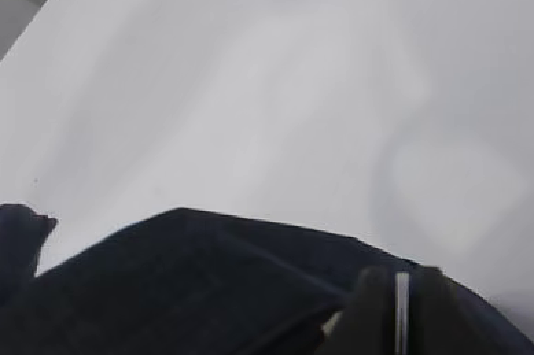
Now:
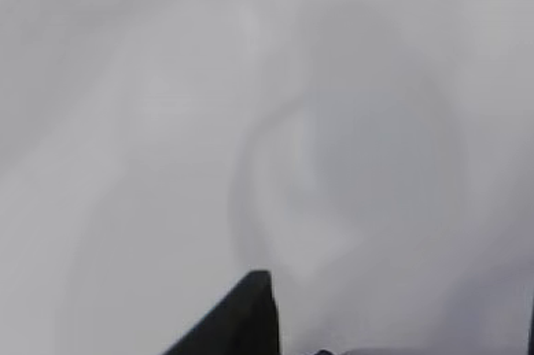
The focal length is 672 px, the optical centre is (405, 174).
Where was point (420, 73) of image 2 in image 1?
out of view
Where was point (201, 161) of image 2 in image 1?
[322, 168]
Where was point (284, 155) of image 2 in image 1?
[405, 160]
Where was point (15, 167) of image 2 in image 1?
[150, 181]
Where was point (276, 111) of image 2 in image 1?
[398, 117]
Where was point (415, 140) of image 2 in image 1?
out of view
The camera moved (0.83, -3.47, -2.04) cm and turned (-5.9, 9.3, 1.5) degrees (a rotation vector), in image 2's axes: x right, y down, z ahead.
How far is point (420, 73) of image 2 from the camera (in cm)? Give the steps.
Match in image 1: out of view, so can't triangulate
Estimated depth ~ 36.5 cm
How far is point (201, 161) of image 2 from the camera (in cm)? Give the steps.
Match in image 1: (322, 168)
Lens distortion: small
Without the rotation = (322, 168) rotated by (5.9, -9.3, -1.5) degrees = (206, 101)
Parallax in y = 101 - 161 = -60 px
Pixels from centre = 101 - 174 = -73 px
Depth = (focal length * move down - pixels from centre * move ahead) / parallax = (672 * (-3.47) - (-73) * (-2.04)) / (-60) = (-2331.84 - 148.92) / (-60) = -2480.76 / (-60) = 41.3 cm
